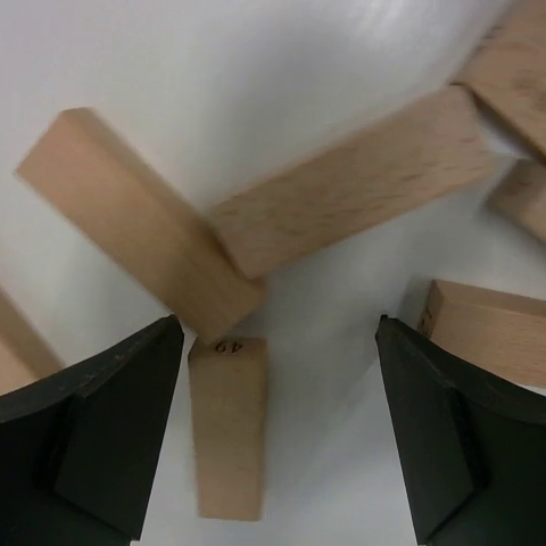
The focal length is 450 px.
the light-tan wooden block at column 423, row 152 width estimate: 2 cm
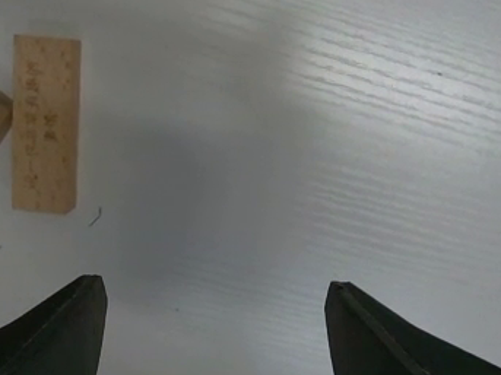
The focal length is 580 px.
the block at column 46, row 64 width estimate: 3 cm
